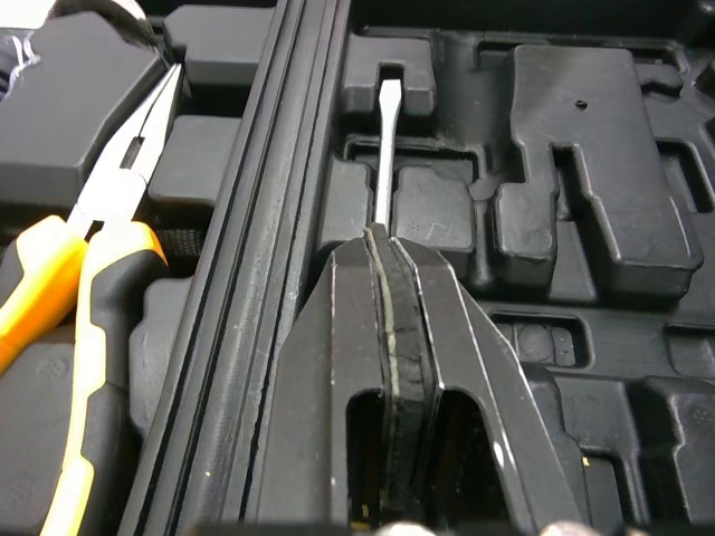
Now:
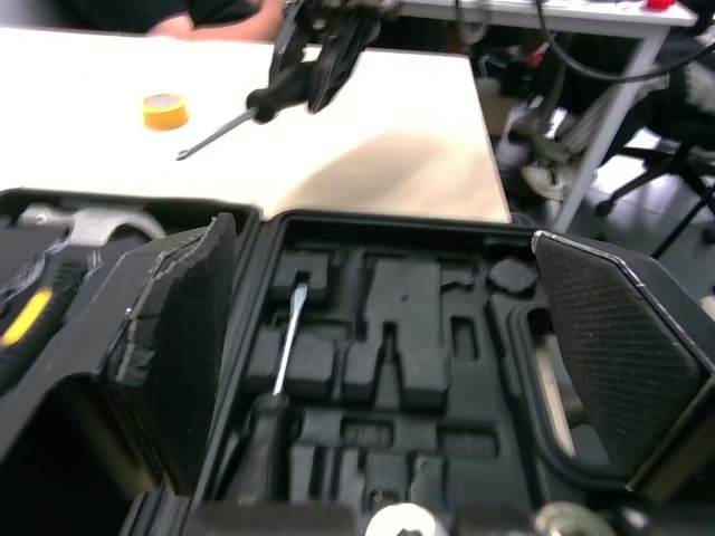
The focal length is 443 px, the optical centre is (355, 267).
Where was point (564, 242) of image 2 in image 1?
moved
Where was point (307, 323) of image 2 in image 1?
[403, 154]
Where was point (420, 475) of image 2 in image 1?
[685, 429]
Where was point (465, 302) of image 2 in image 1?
[672, 116]
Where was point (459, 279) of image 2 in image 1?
[658, 78]
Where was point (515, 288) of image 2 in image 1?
out of view
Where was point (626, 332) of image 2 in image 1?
on the gripper
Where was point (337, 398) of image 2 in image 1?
[485, 280]
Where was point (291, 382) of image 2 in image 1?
hidden
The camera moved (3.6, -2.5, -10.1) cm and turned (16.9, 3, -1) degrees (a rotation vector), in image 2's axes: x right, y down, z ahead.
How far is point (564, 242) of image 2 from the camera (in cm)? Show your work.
Same point in image 1: it moved, so can't triangulate
Estimated depth: about 8.8 cm
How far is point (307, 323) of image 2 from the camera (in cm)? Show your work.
Same point in image 1: (403, 154)
Lens distortion: small
Corrected for the turn = (403, 154) rotated by (-16.9, -3, 1) degrees = (379, 288)
Parallax in x = 379 - 307 = 72 px
Pixels from centre = 379 - 355 = 24 px
Depth = (focal length * move right - pixels from centre * move ahead) / parallax = (443 * 3.6 - 24 * (-10.1)) / 72 = (1594.8 - (-242.4)) / 72 = 1837.2 / 72 = 25.5 cm
